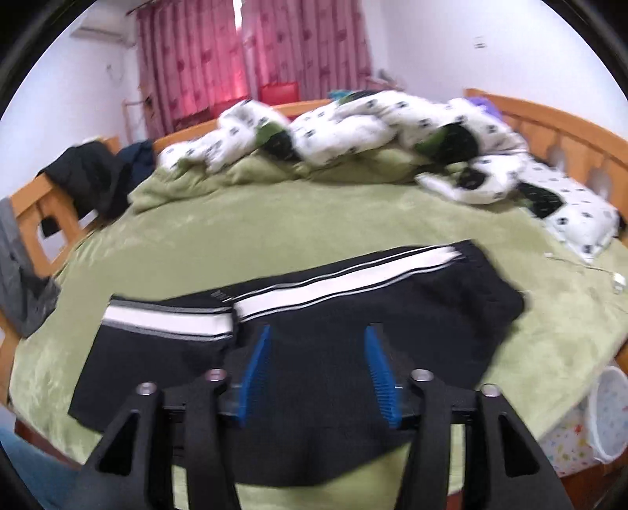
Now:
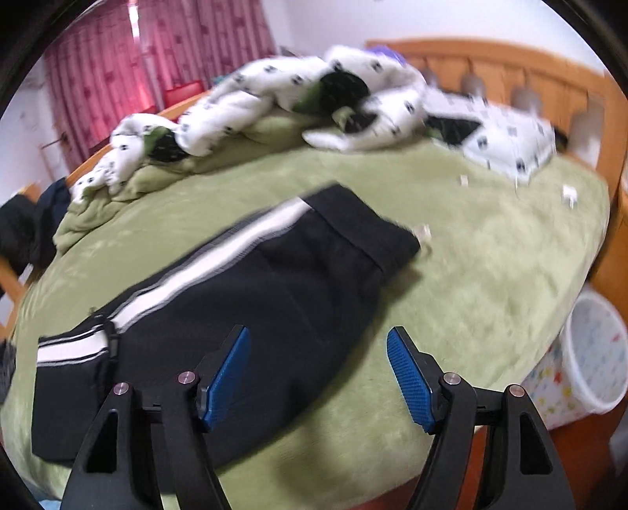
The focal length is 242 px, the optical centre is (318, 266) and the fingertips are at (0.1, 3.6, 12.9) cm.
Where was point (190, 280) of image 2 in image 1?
[339, 290]
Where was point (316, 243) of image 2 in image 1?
[465, 288]
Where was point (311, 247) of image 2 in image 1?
[460, 291]
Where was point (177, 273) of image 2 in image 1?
[326, 280]
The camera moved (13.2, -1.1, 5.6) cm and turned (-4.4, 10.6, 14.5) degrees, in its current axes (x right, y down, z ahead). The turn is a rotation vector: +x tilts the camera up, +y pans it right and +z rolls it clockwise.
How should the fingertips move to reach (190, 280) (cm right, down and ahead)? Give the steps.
In image 1: (339, 290)
Lens distortion: too large to triangulate
Estimated depth ~ 26.4 cm
Right of the camera ~ -15.6 cm
Down from the camera ~ 1.7 cm
Offset = (right, down, depth) - fingertips = (-15.6, 1.7, 26.4) - (0.1, 3.6, 12.9) = (-15.7, -1.9, 13.5) cm
Would the fingertips close on that exact spot? no
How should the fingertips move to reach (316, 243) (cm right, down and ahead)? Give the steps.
In image 1: (465, 288)
Lens distortion: too large to triangulate
Estimated depth ~ 22.9 cm
Right of the camera = (x - centre x) * depth / focal length = (316 - 318) * 22.9 / 242 = -0.2 cm
Down from the camera = (y - centre y) * depth / focal length = (243 - 266) * 22.9 / 242 = -2.2 cm
Offset = (right, down, depth) - fingertips = (-0.2, -2.2, 22.9) - (0.1, 3.6, 12.9) = (-0.3, -5.8, 10.0) cm
Would the fingertips close on that exact spot? no
